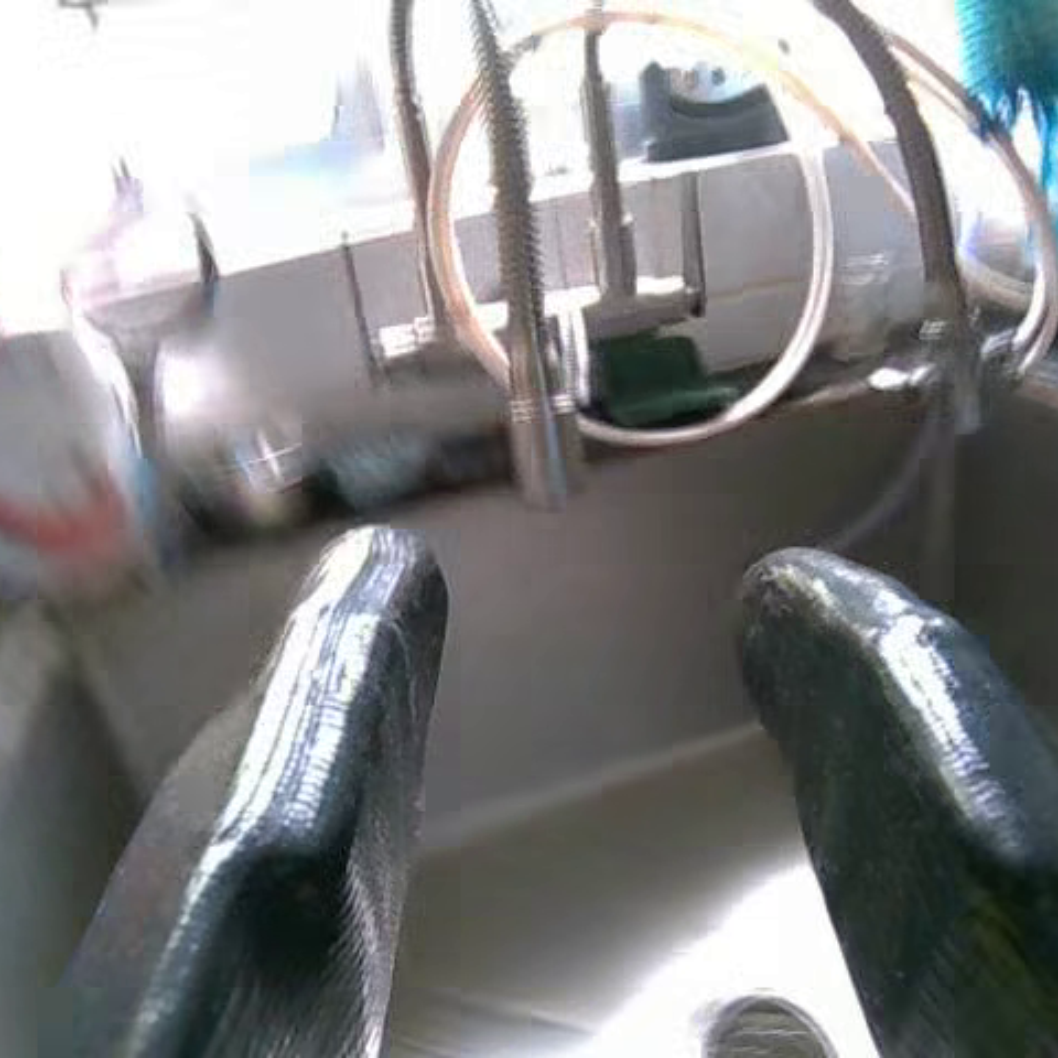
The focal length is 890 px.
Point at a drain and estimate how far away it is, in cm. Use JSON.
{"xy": [759, 1026], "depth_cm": 42.9}
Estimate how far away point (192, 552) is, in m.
0.449
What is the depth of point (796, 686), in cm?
8.9
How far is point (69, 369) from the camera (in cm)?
40.9
